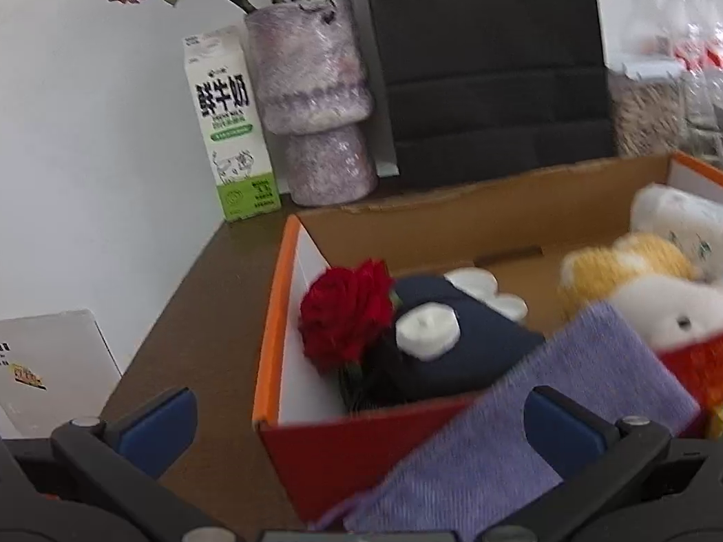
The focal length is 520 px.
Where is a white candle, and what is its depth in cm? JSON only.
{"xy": [426, 330], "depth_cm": 22.7}
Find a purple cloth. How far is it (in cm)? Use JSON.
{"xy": [504, 437], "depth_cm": 17.8}
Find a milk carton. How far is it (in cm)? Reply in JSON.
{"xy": [228, 127], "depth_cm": 58.3}
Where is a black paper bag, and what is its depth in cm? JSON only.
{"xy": [490, 38], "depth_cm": 51.2}
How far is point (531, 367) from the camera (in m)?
0.165
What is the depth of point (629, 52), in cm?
59.9
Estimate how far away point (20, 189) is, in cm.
73.7
